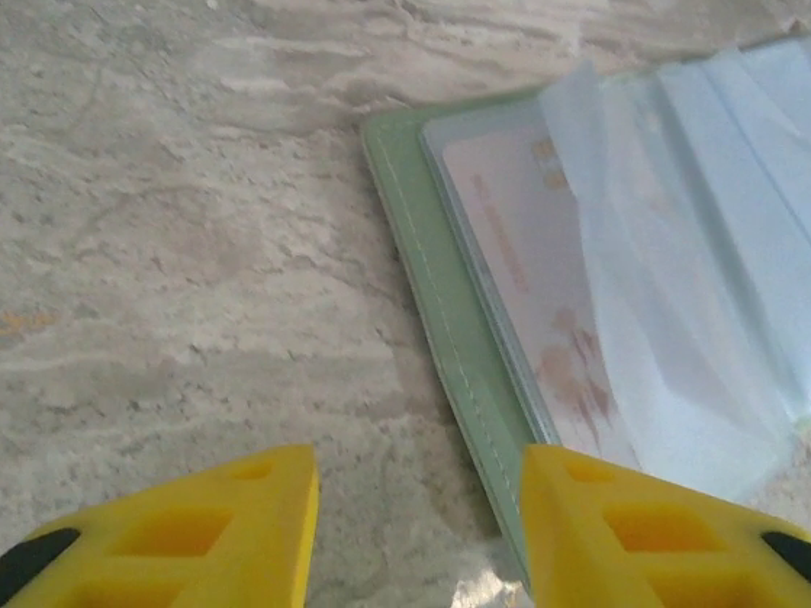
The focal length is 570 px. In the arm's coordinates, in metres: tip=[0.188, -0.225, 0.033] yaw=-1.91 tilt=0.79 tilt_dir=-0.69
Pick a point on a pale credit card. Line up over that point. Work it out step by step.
Pale credit card: at (527, 274)
Spot straight below the gripper: (382, 468)
Error right in the picture: about 0.033 m
Error up in the picture: about 0.041 m
Picture right, in the arm's axes = (cos(yaw), sin(yaw)) = (cos(-1.91), sin(-1.91)) = (-0.333, -0.943)
Picture up, in the arm's axes = (-sin(yaw), cos(yaw)) = (0.943, -0.333)
Move = error right * picture right + error up * picture up = 0.033 * (-0.333, -0.943) + 0.041 * (0.943, -0.333) = (0.028, -0.045) m
Target = tip + move = (0.188, -0.225) + (0.028, -0.045) = (0.216, -0.270) m
Length of the move = sqrt(0.028^2 + (-0.045)^2) = 0.053 m
Lined up before moving (within 0.02 m)? 0.053 >= 0.02, so no
